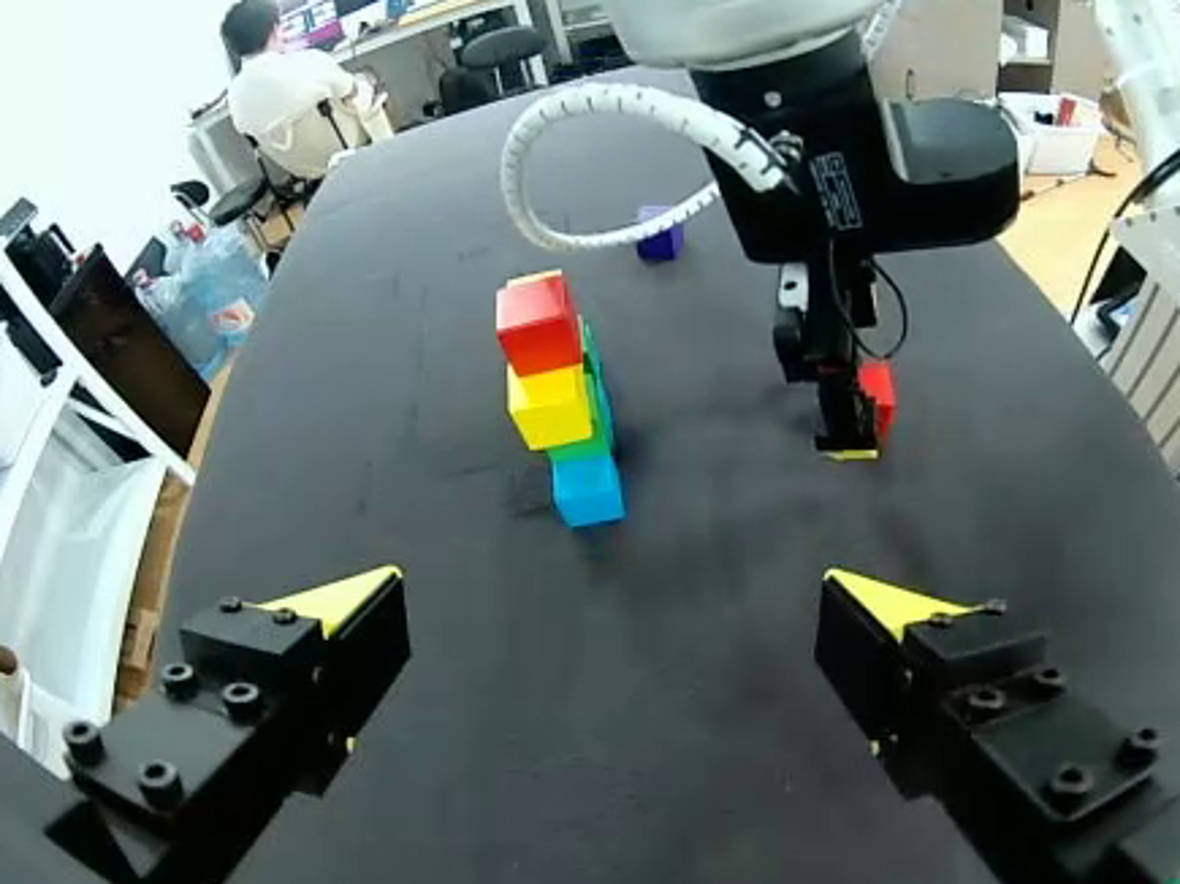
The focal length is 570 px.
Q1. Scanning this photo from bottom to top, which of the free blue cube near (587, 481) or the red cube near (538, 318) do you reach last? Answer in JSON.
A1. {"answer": "the red cube"}

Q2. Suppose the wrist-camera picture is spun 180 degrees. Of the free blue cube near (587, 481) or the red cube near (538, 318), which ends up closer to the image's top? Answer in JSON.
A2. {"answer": "the free blue cube"}

